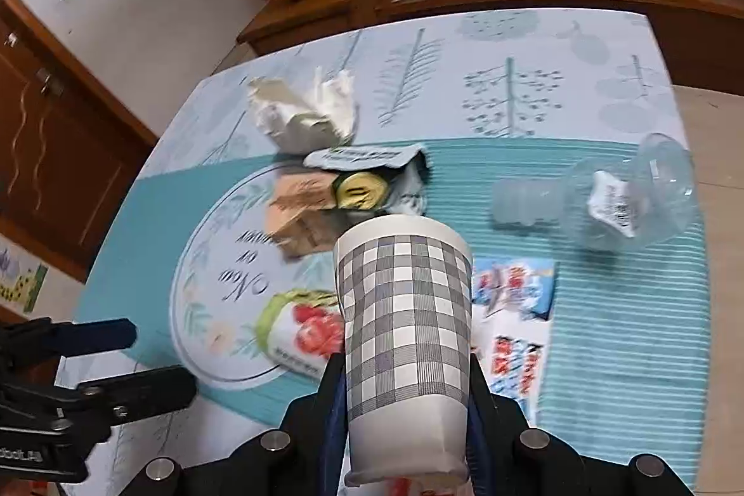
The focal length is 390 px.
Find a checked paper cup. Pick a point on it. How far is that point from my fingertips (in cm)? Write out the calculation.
Where the fingertips would meet: at (404, 380), depth ~ 12.9 cm
Checked paper cup: at (403, 273), depth ~ 11.5 cm
Forward = object depth - fingertip depth = 11.5 - 12.9 = -1.4 cm
Right of the fingertips ~ 0.0 cm
Down from the fingertips ~ -3.6 cm
Straight-line distance = sqrt(forward**2 + right**2 + down**2) = sqrt((-1.4)**2 + 0.0**2 + (-3.6)**2) = 3.9 cm
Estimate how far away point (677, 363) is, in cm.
16.6
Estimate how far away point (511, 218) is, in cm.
22.6
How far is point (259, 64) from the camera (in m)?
0.480
